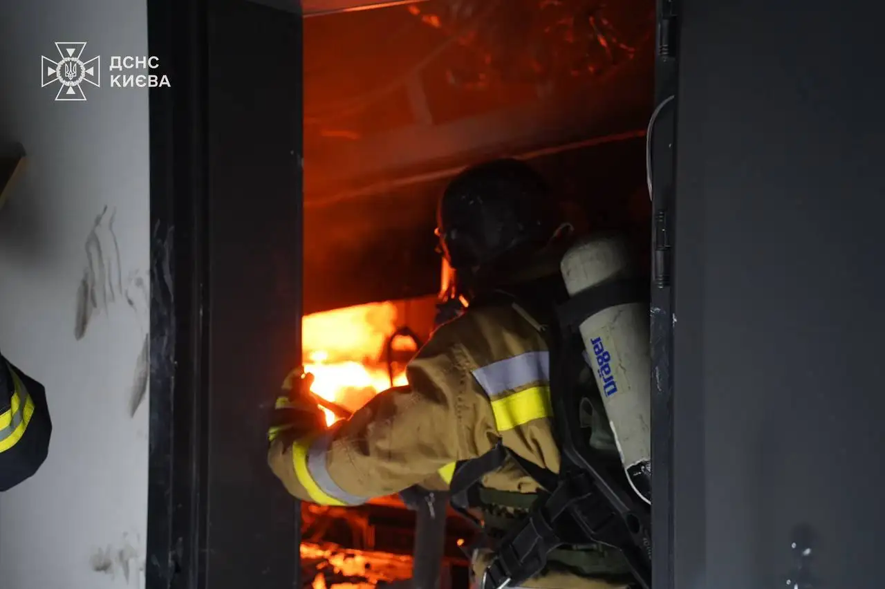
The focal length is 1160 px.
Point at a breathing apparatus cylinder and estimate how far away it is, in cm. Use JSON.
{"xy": [619, 355], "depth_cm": 210.0}
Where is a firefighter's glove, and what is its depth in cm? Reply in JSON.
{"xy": [296, 409], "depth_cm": 241.9}
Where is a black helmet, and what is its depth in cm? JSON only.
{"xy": [495, 215], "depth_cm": 263.6}
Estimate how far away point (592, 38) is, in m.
2.985
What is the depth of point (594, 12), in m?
2.928
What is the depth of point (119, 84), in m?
2.313
